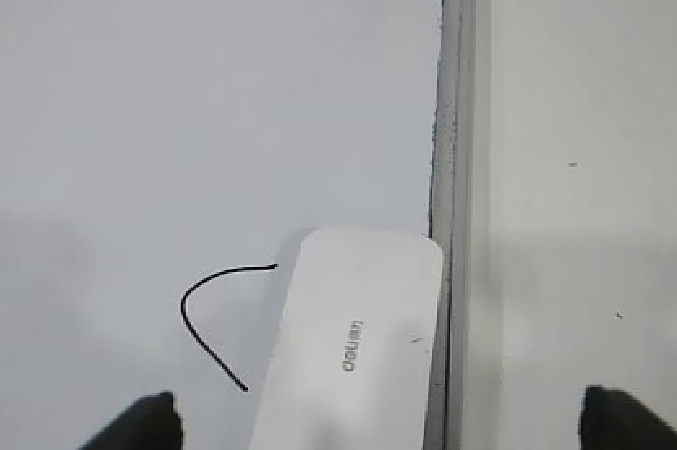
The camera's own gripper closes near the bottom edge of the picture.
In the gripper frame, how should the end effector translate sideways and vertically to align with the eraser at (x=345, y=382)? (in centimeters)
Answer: 0.9 cm to the left, then 8.8 cm down
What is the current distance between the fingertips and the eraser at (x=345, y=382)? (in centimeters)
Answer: 18.0 cm
